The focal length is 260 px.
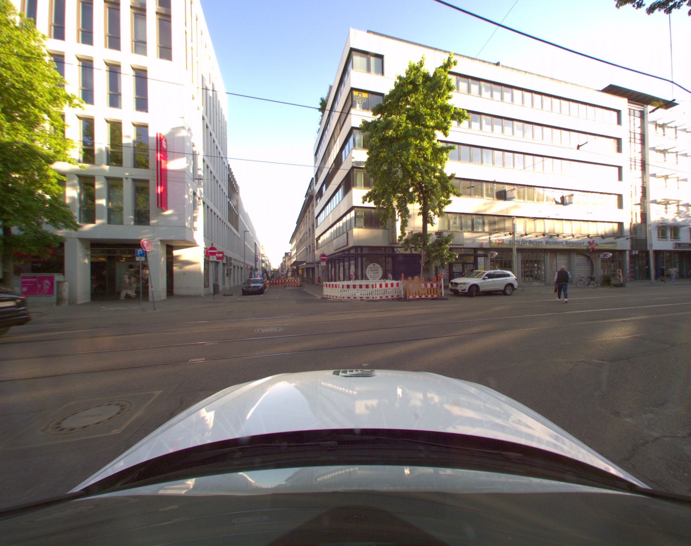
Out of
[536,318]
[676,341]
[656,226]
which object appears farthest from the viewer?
[656,226]

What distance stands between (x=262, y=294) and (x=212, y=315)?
456 inches

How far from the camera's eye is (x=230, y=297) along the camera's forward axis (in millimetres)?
19925

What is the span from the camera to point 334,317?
929 centimetres

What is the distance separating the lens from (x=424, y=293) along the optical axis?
1583 centimetres

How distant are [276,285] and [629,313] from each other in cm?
3434

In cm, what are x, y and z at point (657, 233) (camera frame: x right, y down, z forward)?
(3607, -439, 3038)

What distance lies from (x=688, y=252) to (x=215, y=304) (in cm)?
5633

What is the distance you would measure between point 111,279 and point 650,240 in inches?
2100

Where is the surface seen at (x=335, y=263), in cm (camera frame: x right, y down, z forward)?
(-157, -84, 2791)

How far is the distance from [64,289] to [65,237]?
2.95 metres

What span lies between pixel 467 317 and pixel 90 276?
21.3m

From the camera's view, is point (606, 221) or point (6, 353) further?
point (606, 221)

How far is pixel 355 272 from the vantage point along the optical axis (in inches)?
812

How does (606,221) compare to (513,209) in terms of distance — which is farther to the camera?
(606,221)

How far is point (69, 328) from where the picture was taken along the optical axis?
831 cm

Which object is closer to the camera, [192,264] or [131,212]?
[131,212]

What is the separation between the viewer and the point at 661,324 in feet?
22.8

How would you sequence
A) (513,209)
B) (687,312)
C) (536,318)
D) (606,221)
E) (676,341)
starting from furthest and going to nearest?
(606,221) → (513,209) → (687,312) → (536,318) → (676,341)

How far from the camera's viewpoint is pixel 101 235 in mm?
15232

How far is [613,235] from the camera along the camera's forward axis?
27.0 m

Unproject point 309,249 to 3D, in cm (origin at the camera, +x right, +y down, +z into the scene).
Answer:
(-732, -380, 4631)

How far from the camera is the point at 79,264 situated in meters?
15.0
